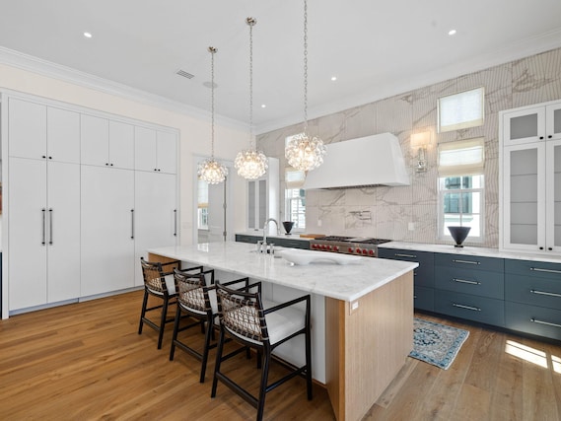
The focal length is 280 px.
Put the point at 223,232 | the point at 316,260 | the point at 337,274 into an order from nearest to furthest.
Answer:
the point at 337,274 → the point at 316,260 → the point at 223,232

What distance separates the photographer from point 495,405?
6.16ft

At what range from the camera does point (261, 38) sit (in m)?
3.15

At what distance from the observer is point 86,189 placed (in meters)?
4.07

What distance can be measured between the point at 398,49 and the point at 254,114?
3.05 m

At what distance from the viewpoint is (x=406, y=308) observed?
233 centimetres

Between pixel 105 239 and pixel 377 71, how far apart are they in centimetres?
466

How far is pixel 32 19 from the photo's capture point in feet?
9.34

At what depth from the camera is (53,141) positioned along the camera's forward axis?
149 inches

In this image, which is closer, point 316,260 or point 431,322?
point 316,260

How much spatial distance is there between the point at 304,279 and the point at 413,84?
3.60 meters

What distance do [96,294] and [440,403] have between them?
446 centimetres

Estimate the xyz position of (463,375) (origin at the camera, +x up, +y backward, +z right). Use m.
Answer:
(-1.33, -2.23, 1.48)

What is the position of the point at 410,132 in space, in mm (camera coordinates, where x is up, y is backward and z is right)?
(1155, -4101, 1931)

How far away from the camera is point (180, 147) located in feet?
16.9

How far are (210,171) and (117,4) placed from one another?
1.79 m

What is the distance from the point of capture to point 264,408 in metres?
1.88

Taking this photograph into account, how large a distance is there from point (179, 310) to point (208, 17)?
2863 mm

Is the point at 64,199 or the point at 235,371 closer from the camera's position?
the point at 235,371

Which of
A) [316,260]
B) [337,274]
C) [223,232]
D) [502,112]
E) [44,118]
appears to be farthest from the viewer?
[223,232]

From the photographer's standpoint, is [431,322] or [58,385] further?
[431,322]

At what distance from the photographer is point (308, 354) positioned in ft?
6.27

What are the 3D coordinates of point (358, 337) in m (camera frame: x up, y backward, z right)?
(-0.78, -1.70, 0.48)
